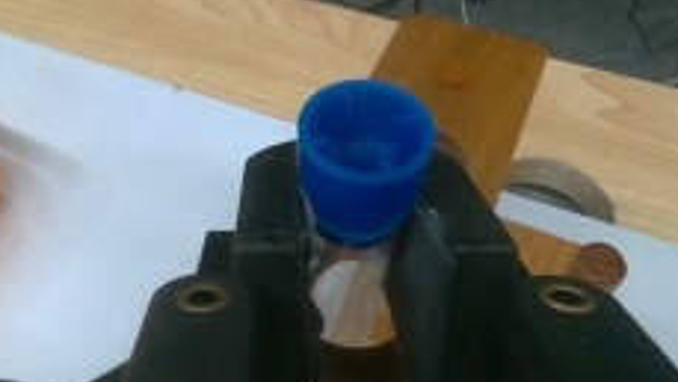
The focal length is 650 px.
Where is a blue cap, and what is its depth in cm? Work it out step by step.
Pixel: (365, 155)
Edge pixels: (367, 78), (367, 247)
Size in pixels = 247 - 78 = 169 px
True size ~ 2.1 cm
Distance = focal length * true size / size in pixels = 650 * 2.1 / 169 = 8.1 cm
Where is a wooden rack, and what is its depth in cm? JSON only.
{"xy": [463, 69], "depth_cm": 14.5}
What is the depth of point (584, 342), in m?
0.062
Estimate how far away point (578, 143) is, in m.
0.263
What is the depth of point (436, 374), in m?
0.076
